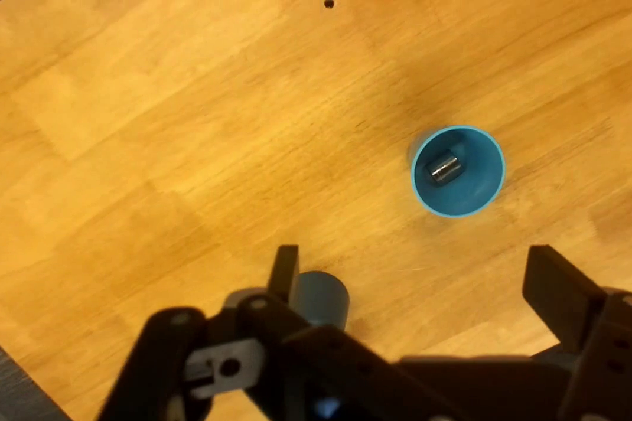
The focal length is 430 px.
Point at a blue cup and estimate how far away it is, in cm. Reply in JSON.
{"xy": [456, 199], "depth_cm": 40.1}
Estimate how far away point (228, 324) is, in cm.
11.3
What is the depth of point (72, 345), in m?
0.518
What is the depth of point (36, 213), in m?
0.468
